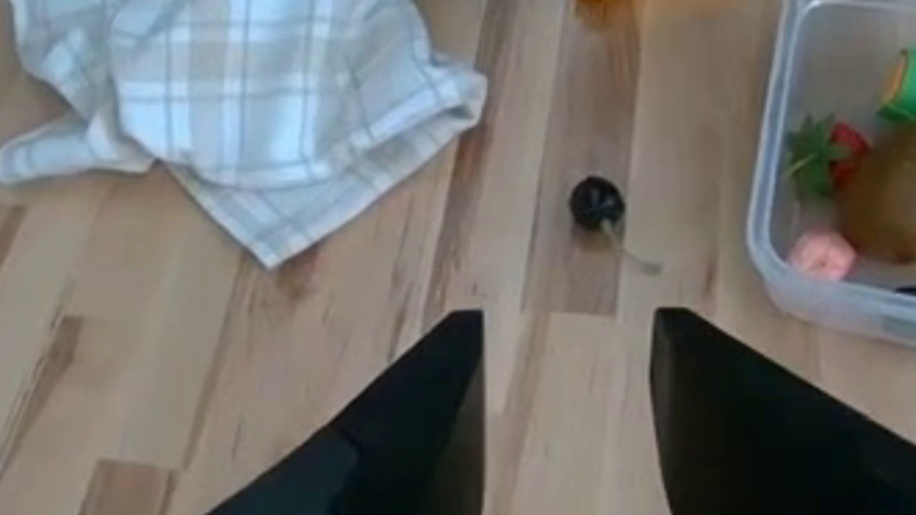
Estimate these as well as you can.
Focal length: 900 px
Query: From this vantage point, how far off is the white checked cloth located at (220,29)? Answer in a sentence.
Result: That's 44 centimetres.
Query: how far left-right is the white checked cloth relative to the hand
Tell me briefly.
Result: Something like 15 centimetres to the left.
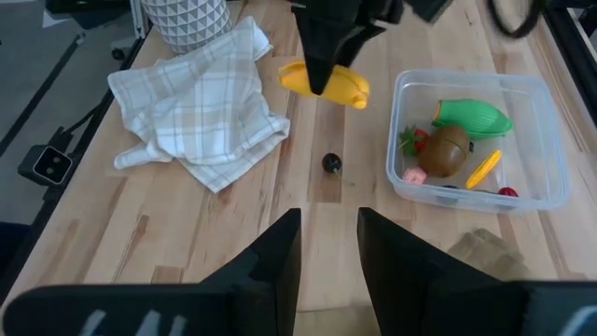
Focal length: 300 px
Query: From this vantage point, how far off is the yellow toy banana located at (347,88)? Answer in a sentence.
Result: That's 28 centimetres.
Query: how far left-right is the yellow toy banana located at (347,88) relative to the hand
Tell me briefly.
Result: Something like 3 centimetres to the right.
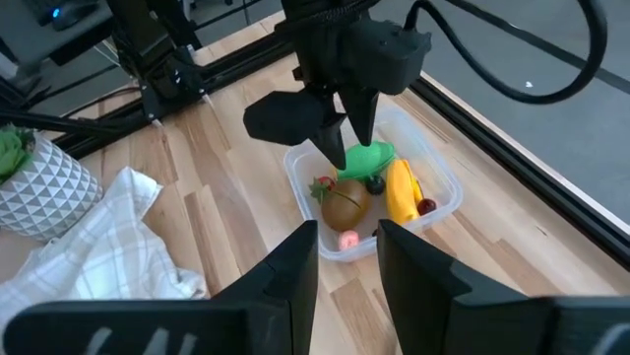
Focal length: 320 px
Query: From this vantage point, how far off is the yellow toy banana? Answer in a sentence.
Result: That's 38 centimetres.
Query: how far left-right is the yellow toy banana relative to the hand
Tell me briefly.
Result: Something like 9 centimetres to the right.
